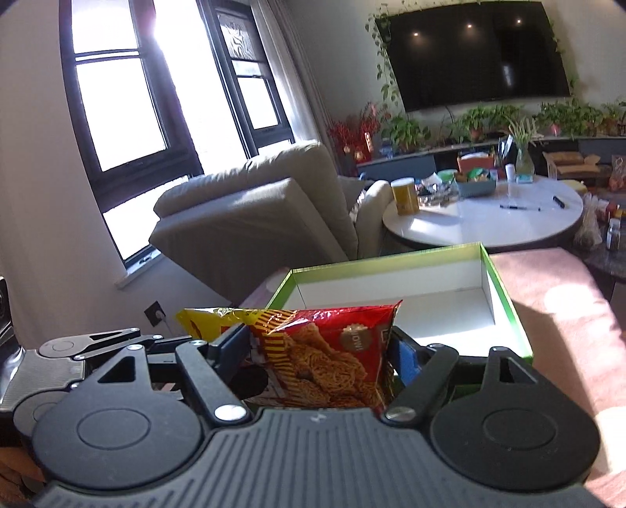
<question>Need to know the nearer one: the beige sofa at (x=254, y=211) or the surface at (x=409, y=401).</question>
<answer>surface at (x=409, y=401)</answer>
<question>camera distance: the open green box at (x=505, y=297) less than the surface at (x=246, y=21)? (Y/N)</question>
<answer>Y</answer>
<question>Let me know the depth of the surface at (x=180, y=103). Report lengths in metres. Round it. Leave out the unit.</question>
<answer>1.40</answer>
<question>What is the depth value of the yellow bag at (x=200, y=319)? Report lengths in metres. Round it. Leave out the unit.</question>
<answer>0.15</answer>
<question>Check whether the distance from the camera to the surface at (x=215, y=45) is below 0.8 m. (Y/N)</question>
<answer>N</answer>
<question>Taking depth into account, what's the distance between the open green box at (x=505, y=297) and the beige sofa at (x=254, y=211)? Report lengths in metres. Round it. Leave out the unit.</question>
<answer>0.51</answer>
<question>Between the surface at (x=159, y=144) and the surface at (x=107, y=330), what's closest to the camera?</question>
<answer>surface at (x=107, y=330)</answer>
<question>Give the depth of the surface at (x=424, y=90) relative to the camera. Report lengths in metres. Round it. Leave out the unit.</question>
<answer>2.02</answer>
